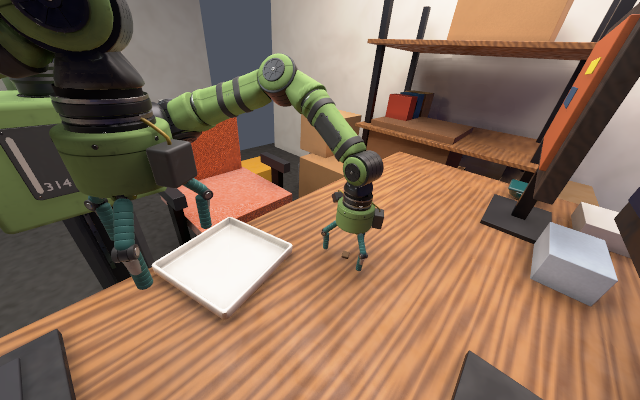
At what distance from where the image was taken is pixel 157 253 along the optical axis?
61.31 inches

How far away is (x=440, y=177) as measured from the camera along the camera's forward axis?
108.3 cm

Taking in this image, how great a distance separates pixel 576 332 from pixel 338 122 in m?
0.627

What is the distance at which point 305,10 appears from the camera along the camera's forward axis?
8.005ft

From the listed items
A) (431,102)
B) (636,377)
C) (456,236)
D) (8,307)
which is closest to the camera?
(636,377)

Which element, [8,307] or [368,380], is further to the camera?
[8,307]

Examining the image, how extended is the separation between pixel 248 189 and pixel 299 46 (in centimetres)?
208.0

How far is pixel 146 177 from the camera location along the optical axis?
208mm

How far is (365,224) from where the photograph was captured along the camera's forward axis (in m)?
0.501

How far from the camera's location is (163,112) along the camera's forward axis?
1.824ft

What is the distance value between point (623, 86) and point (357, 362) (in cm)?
64.5

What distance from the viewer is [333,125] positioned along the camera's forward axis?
0.469 metres

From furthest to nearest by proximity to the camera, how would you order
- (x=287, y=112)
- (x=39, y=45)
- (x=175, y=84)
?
1. (x=175, y=84)
2. (x=287, y=112)
3. (x=39, y=45)

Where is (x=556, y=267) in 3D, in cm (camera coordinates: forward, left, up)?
(53.5, -53.8, -15.4)

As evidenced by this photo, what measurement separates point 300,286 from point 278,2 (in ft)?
10.577

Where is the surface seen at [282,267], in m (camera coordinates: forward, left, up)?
(0.552, 0.088, -0.159)

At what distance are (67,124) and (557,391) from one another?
27.72 inches

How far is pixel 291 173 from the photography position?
278.1 cm

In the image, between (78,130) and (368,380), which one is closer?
(78,130)

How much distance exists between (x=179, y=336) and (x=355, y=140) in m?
0.470

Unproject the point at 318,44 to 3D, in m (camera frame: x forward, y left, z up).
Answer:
(2.475, 0.016, 1.637)

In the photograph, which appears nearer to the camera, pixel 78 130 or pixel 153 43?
pixel 78 130

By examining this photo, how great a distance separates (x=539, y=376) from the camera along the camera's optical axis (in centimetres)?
39.1
